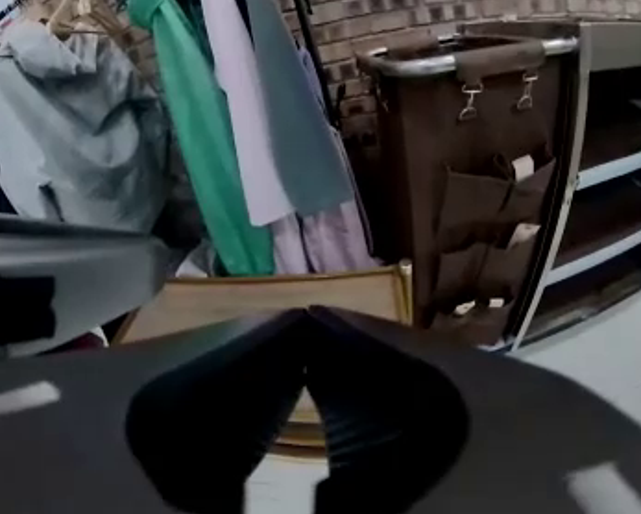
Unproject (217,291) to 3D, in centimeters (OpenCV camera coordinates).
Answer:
(-24.3, 8.8, 65.9)

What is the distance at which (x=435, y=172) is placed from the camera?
0.451m

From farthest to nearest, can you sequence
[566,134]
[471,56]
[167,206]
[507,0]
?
[167,206], [507,0], [566,134], [471,56]

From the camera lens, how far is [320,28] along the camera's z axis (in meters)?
0.615

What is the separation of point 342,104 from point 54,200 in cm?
84.3

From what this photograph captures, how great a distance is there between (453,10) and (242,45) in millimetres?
701

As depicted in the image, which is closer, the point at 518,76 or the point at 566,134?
the point at 518,76

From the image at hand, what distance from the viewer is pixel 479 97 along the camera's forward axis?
13.39 inches

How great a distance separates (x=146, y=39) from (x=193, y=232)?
29.89 inches

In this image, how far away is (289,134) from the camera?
0.406 m

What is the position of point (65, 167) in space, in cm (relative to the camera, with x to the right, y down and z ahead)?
(-63.1, -17.7, 51.5)

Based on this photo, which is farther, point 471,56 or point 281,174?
point 281,174

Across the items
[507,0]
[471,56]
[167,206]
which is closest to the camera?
[471,56]

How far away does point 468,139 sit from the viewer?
1.300ft

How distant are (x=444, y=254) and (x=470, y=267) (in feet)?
0.300

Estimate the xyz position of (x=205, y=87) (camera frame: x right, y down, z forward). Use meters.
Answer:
(-0.194, -0.272, 0.382)

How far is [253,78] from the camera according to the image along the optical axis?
368 mm

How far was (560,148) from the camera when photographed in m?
0.394

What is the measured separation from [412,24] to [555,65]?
50.5 cm

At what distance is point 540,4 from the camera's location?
53.1 centimetres

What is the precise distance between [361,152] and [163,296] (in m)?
0.708

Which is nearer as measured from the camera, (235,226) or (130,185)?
(235,226)

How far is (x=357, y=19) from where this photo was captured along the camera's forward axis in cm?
59.7
